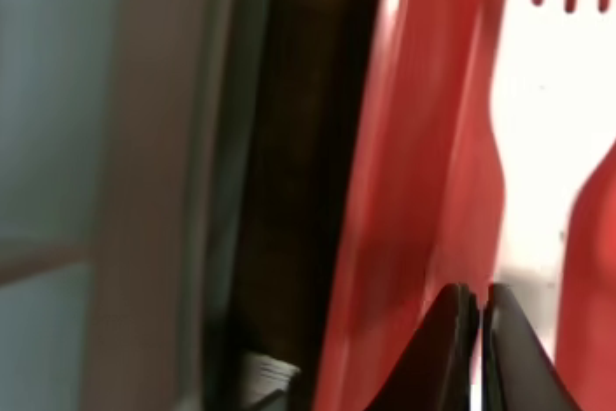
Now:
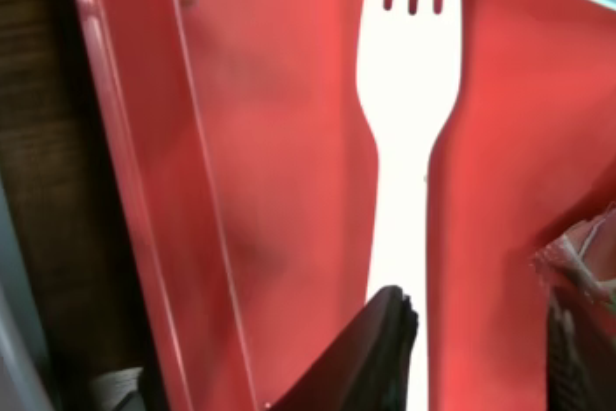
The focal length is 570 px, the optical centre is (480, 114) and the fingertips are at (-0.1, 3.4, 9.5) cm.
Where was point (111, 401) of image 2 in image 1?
[257, 387]
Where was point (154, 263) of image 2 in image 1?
[351, 269]
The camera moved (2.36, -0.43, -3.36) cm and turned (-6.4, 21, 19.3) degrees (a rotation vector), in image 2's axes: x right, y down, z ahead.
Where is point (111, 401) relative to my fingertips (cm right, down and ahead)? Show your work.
In image 1: (257, 387)
Lens distortion: small
Without the rotation = (257, 387) rotated by (6.4, -21, -19.3) degrees = (111, 462)
Disparity in y = 462 - 401 = 61 px
Pixels from centre = 462 - 114 = 348 px
Depth = (focal length * move down - pixels from centre * move ahead) / disparity = (570 * (-0.43) - 348 * (-3.36)) / 61 = (-245.1 - (-1169.28)) / 61 = 924.18 / 61 = 15.2 cm
Right of the camera ~ -10.0 cm
Down from the camera ~ 7.8 cm
From the fingertips = (right, down, depth) - fingertips = (-10.0, 7.8, 15.2) - (-0.1, 3.4, 9.5) = (-9.9, 4.4, 5.7) cm
Between the fingers? no
